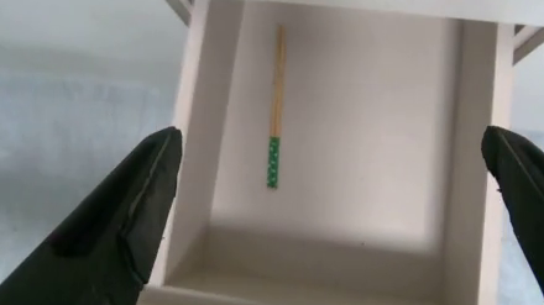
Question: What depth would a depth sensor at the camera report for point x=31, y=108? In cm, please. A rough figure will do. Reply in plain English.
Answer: The camera is 106 cm from point x=31, y=108.

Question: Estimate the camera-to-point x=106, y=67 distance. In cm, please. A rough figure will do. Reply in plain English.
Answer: Point x=106, y=67 sits about 73 cm away.

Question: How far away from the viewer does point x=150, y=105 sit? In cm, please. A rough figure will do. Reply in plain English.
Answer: Point x=150, y=105 sits about 101 cm away.

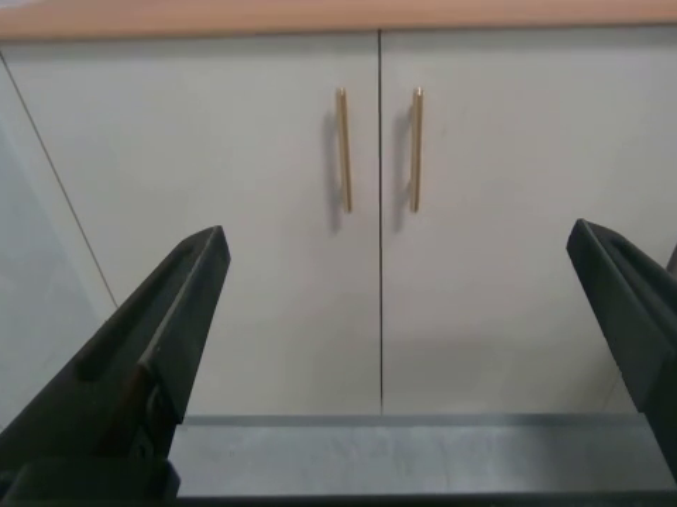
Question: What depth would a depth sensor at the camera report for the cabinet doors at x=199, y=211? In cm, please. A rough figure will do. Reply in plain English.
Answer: The camera is 60 cm from the cabinet doors at x=199, y=211.

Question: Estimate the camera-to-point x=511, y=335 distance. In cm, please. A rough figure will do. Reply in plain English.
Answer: Point x=511, y=335 sits about 71 cm away.

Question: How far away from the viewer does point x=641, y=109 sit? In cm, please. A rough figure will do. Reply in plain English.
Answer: Point x=641, y=109 sits about 49 cm away.

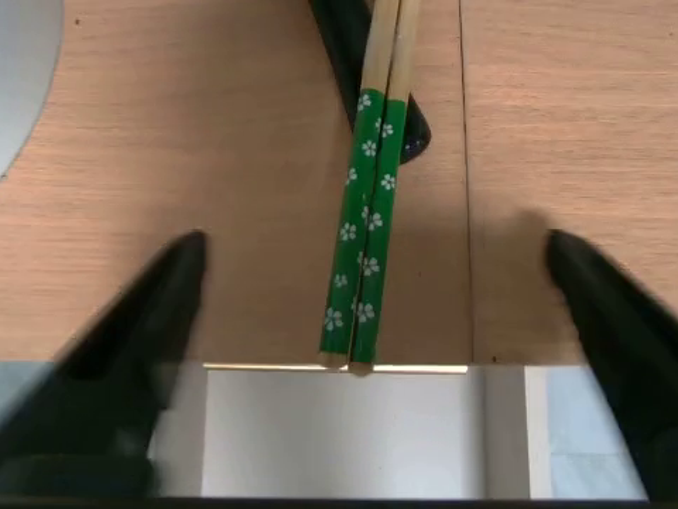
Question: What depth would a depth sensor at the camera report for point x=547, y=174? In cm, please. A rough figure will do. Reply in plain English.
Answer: The camera is 16 cm from point x=547, y=174.

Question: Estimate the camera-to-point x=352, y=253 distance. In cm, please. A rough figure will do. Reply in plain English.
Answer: Point x=352, y=253 sits about 13 cm away.

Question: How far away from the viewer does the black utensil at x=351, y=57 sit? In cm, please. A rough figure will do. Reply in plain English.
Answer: The black utensil at x=351, y=57 sits about 15 cm away.

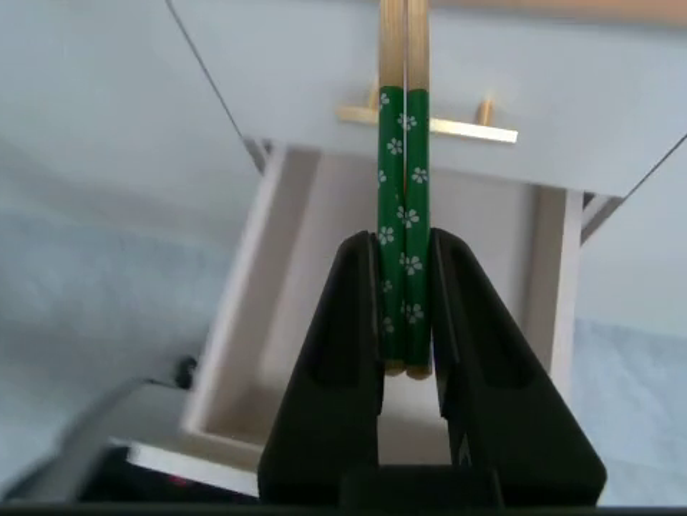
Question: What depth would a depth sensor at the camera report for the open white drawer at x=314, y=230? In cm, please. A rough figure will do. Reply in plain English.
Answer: The camera is 67 cm from the open white drawer at x=314, y=230.

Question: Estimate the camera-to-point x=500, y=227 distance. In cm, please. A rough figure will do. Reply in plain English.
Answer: Point x=500, y=227 sits about 64 cm away.

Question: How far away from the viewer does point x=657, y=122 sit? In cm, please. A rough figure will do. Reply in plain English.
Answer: Point x=657, y=122 sits about 33 cm away.

